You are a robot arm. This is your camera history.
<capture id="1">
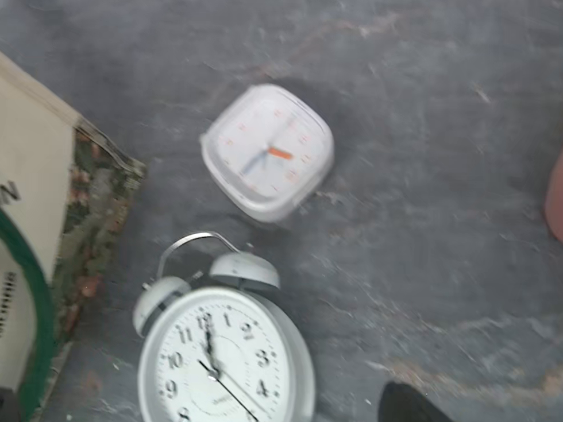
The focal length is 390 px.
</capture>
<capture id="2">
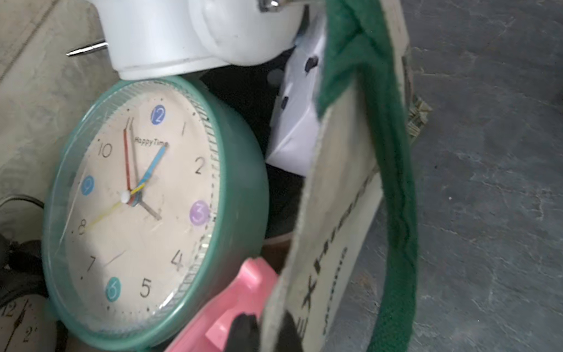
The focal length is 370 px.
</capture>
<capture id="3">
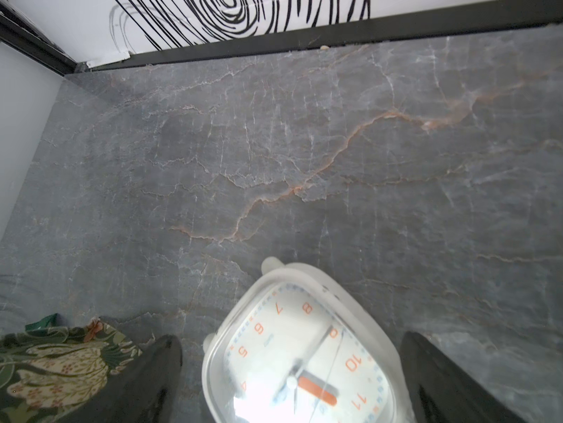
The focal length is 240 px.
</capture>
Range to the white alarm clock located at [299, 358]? 12.1 centimeters.
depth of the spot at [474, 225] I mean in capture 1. 30.5 centimeters.
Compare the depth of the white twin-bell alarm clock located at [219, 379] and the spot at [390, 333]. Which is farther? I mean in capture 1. The spot at [390, 333].
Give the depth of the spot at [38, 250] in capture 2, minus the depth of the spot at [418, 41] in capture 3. 4.2 centimeters.
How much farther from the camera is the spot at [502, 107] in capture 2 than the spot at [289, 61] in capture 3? 9.1 centimeters.
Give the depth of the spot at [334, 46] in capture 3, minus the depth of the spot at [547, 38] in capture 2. -9.3 centimeters.
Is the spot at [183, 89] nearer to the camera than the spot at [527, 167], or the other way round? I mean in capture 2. The spot at [183, 89].
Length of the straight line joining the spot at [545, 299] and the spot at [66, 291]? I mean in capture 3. 43.1 centimeters.
